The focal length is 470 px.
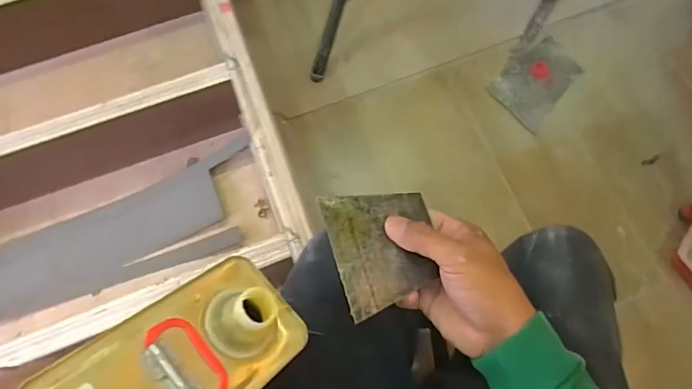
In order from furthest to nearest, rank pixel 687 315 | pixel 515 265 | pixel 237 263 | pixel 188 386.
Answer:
pixel 687 315 → pixel 515 265 → pixel 237 263 → pixel 188 386

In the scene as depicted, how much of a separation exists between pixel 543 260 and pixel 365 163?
0.630 metres

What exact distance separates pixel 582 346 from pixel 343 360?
0.219 metres

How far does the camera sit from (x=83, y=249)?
792mm

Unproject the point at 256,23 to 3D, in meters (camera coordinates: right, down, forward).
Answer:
(-0.222, -0.426, 1.158)

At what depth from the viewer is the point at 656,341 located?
890 millimetres

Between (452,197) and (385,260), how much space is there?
0.622m

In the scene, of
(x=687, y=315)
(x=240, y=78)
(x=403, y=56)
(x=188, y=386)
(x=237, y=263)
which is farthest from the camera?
(x=403, y=56)

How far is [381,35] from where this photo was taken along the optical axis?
3.653 ft

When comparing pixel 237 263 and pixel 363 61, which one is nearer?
pixel 237 263

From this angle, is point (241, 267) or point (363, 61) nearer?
point (241, 267)

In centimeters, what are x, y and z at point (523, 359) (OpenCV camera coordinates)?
(13.2, 12.3, 34.9)

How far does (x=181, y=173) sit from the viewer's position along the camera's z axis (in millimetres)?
816

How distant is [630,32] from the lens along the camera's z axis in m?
1.046

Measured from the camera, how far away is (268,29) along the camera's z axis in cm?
115.7

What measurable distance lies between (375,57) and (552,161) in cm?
46.3

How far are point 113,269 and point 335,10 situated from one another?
673 mm

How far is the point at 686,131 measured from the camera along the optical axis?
911mm

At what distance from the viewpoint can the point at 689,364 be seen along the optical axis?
858 millimetres

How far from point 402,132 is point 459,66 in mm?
200

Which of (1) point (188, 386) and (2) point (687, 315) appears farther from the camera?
(2) point (687, 315)

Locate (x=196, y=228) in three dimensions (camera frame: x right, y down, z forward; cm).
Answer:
(-25.2, 5.6, 80.3)

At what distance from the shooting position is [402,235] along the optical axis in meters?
0.385
